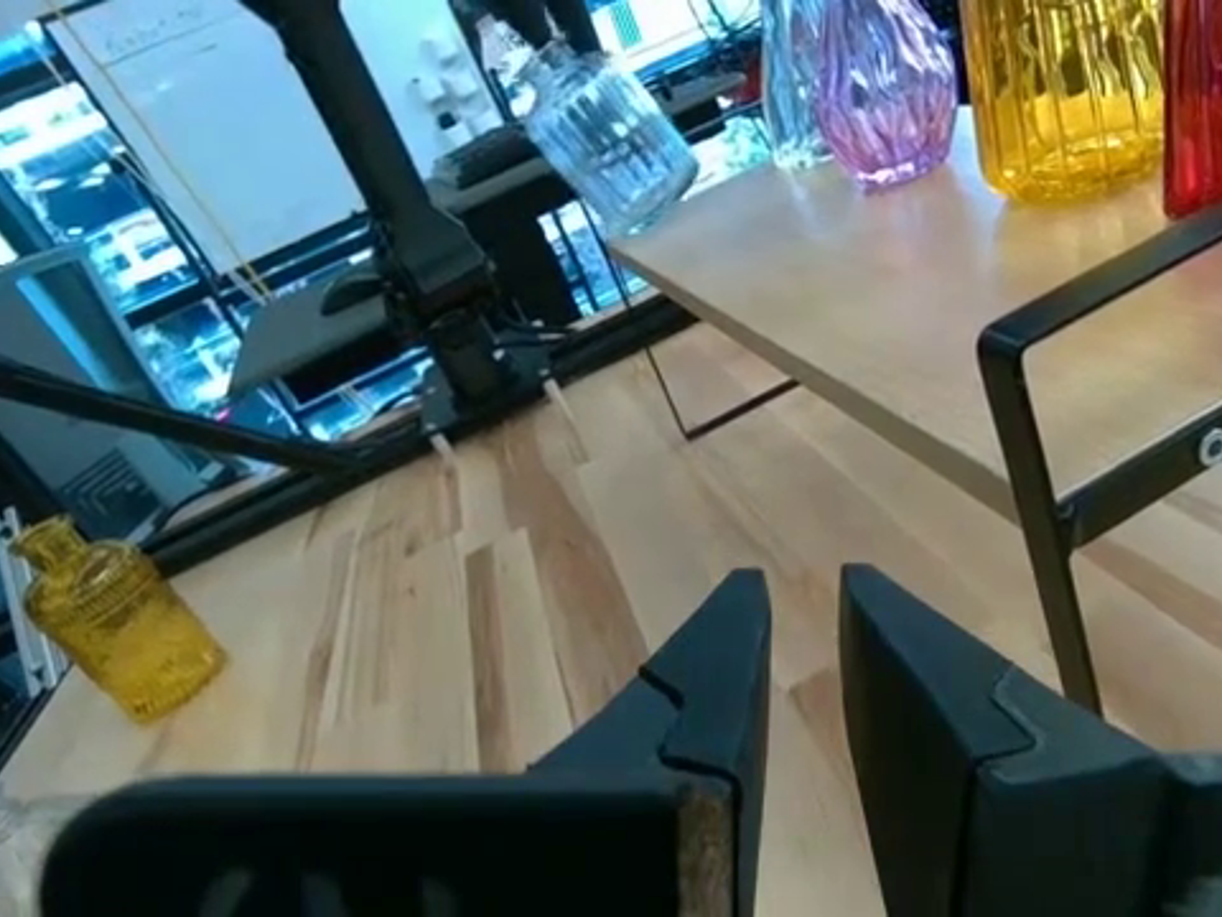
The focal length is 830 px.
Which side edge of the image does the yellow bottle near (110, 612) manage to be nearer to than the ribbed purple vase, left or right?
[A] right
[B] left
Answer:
[B]
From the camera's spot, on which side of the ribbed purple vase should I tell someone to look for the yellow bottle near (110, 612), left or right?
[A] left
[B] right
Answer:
[A]
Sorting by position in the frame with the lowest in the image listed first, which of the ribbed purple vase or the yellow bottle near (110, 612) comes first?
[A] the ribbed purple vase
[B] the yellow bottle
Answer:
[B]
